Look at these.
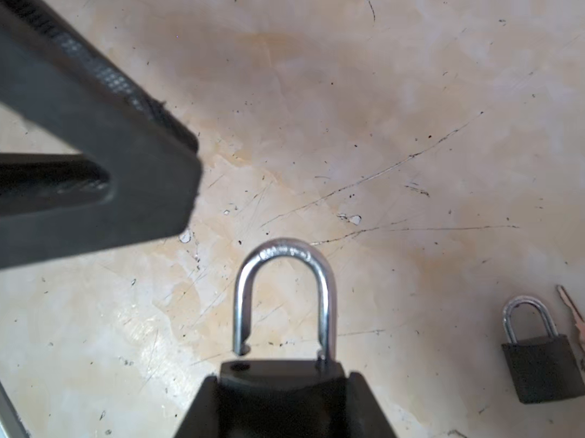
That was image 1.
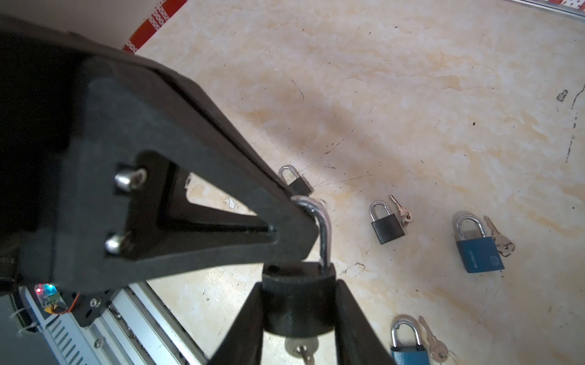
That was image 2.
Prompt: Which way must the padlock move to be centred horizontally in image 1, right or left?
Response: left

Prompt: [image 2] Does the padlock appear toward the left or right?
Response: right

